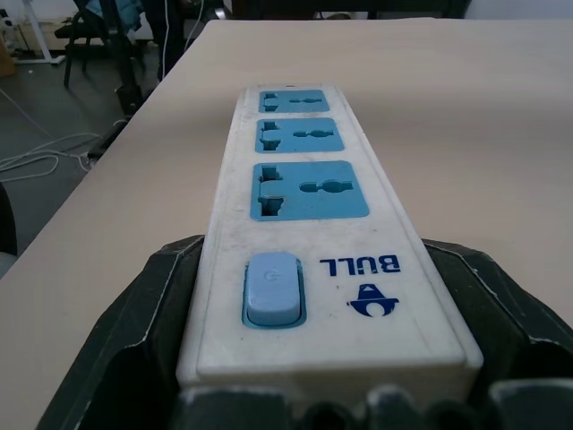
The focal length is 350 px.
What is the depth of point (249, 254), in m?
0.081
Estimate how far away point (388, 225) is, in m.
0.089
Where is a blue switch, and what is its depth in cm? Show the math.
Position in the image: (271, 305)
Opposite edges: (244, 290), (300, 290)
Span in pixels = 300 - 244 = 56 px
Physical span ~ 1.1 cm
Distance from the camera = focal length * physical span / span in pixels = 350 * 1.1 / 56 = 6.9 cm
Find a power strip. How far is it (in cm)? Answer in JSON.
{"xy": [323, 302], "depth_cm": 7.0}
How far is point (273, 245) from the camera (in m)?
0.084
